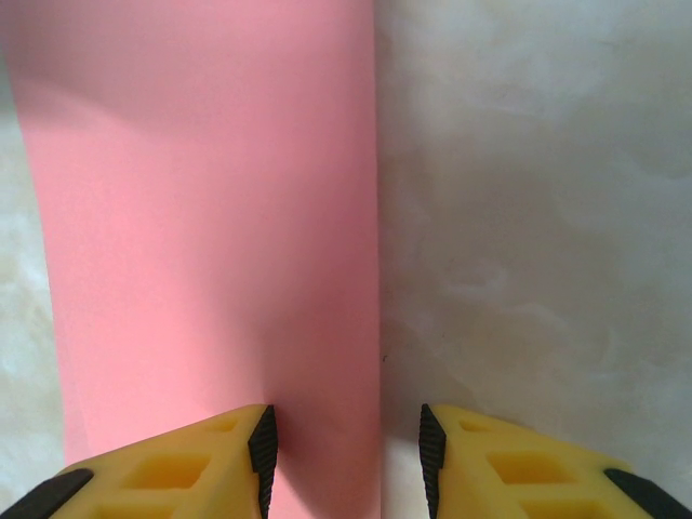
How far is it from the point at 275,401 over to the paper at 205,216, in centimeters? No need to be exact.
Answer:
approx. 5 centimetres
Is the paper at 205,216 less than 5 centimetres away from where the picture was taken?
Answer:
no
How far apart are the point at 167,204 and the point at 488,167 in real space, point to point, in centimeters? No need to be exact.
Answer:
approx. 7 centimetres
In this picture, how far from the camera is the point at 412,497, in centimeters? No need to be exact.
Answer:
approx. 10 centimetres
Of the point at 275,401 and the point at 488,167, which is a longer way from the camera?
Answer:
the point at 275,401
Give me the range from the camera to the point at 167,204. Give it in centimeters. No need to be exact.
Answer:
approx. 10 centimetres
what depth is the point at 629,334 at
Give it in centimeters. No need to be exact.
Answer:
approx. 8 centimetres
What is the depth value of the point at 266,424, in centimeters? No need to be exact.
Answer:
approx. 9 centimetres
